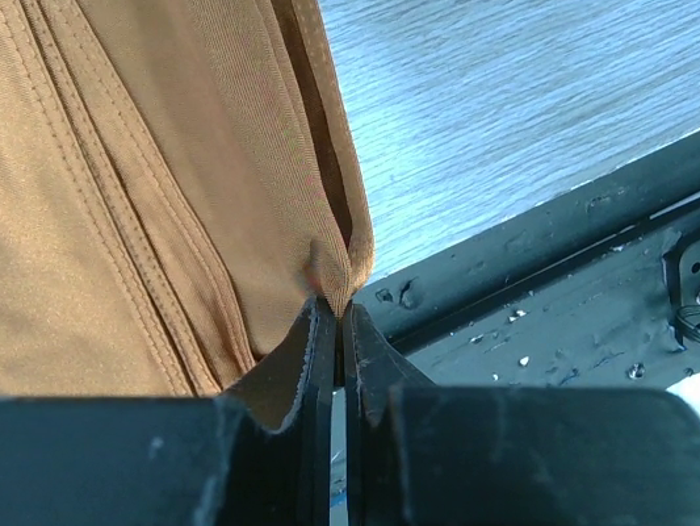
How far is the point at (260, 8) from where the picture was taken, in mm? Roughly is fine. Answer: Its depth is about 158 millimetres.
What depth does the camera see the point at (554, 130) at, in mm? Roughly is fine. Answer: Around 226 millimetres.
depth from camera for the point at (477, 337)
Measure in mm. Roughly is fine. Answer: Somewhere near 251 millimetres.
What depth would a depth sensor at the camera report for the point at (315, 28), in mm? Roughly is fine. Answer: Depth: 167 millimetres.
